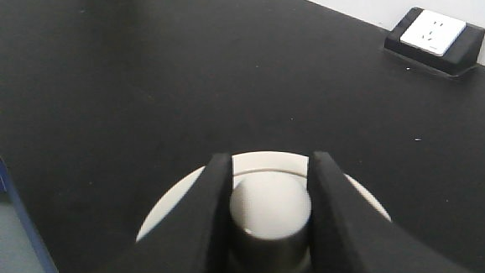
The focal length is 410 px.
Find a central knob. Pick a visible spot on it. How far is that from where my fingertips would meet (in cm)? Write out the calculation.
Where the fingertips would meet: pixel (268, 184), depth ≈ 12.0 cm
Central knob: pixel (269, 203), depth ≈ 11.0 cm
Ahead = object depth - fingertip depth = 11.0 - 12.0 = -1.0 cm
Right of the fingertips ≈ 0.0 cm
Down from the fingertips ≈ 0.3 cm
Total distance = sqrt(ahead^2 + right^2 + down^2) = sqrt((-1.0)^2 + 0.0^2 + 0.3^2) = 1.0 cm
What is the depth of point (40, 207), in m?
0.435
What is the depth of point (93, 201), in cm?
44.6
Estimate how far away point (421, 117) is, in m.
0.612
